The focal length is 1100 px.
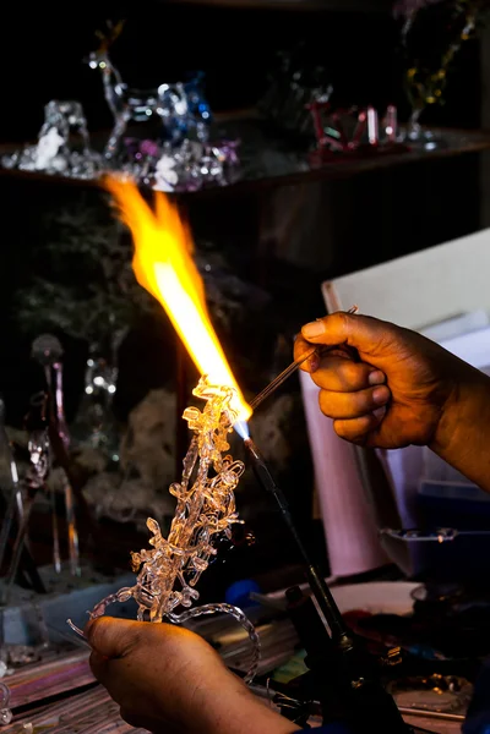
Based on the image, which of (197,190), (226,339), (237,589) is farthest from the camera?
(226,339)

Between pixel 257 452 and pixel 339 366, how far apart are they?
11.8 inches

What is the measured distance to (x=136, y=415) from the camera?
316 centimetres

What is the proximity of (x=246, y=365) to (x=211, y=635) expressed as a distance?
1.30 meters

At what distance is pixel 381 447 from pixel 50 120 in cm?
179

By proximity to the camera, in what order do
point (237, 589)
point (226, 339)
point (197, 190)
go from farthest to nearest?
point (226, 339)
point (197, 190)
point (237, 589)

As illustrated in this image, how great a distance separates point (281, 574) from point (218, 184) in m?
0.97

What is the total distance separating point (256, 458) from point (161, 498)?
5.41 feet

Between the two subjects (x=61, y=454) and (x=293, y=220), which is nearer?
(x=61, y=454)

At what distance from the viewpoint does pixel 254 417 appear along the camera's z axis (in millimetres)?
3002

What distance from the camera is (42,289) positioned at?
3.18m

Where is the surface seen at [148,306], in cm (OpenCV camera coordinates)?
(-27, -17, 310)

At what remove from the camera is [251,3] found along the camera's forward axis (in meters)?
3.73

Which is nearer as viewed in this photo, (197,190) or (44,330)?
(197,190)

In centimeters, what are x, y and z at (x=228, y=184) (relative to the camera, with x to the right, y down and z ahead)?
(-4, -44, 261)

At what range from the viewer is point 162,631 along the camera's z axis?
3.86 feet

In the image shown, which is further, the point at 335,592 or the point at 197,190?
the point at 197,190

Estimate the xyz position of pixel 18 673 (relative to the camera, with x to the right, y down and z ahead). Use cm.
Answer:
(-35, 47, 170)

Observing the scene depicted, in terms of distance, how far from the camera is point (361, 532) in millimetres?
2201

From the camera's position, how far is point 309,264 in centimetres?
346

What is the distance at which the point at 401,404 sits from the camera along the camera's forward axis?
5.10 feet

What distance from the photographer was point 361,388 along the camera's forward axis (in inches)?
60.1

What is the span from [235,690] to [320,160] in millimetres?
2111
